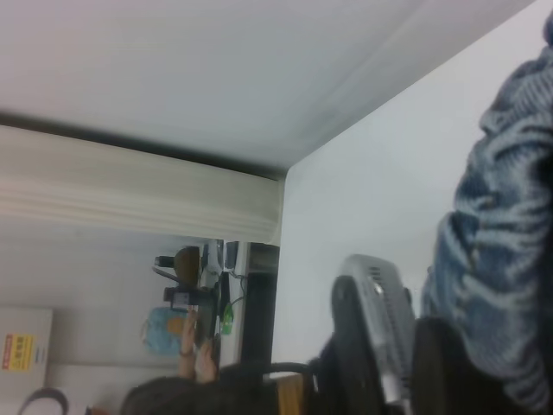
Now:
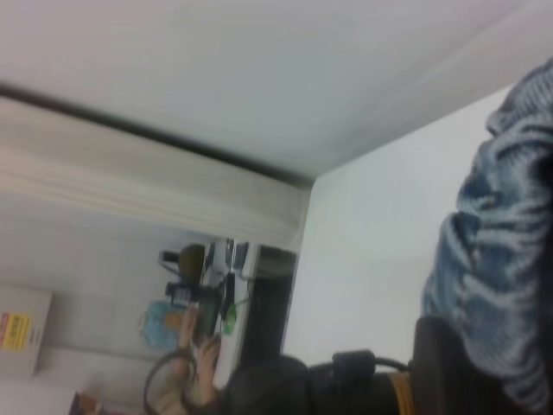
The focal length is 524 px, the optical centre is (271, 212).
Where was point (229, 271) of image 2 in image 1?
[222, 270]
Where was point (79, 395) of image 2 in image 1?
[91, 410]
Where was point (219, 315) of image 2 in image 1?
[217, 315]
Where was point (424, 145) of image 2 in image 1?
[380, 126]
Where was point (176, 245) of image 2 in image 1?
[170, 249]
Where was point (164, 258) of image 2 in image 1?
[160, 264]
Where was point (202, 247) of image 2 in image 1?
[196, 249]
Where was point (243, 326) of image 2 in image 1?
[240, 324]
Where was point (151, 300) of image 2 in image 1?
[151, 307]
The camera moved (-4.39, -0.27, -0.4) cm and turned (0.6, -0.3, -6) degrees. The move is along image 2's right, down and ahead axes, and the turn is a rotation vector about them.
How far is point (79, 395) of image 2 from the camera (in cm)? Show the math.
In image 1: (91, 410)
Lens distortion: small
With the camera's turn undone = (91, 410) rotated by (-0.6, 0.3, 6) degrees = (73, 396)
Parallax in x = 73 - 79 = -6 px, too small to triangulate
Estimated depth ≈ 345.0 cm
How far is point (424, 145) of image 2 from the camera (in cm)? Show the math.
In image 1: (380, 126)
Lens distortion: small
With the camera's turn undone = (380, 126) rotated by (-0.6, 0.3, 6) degrees = (391, 144)
Parallax in x = 391 - 424 = -33 px
Pixels from centre = 391 - 271 = 120 px
Depth = (focal length × move right - pixels from centre × move ahead) / parallax = (524 × (-4.39) - 120 × (-0.4)) / (-33) = (-2300.36 - (-48)) / (-33) = -2252.36 / (-33) = 68.3 cm
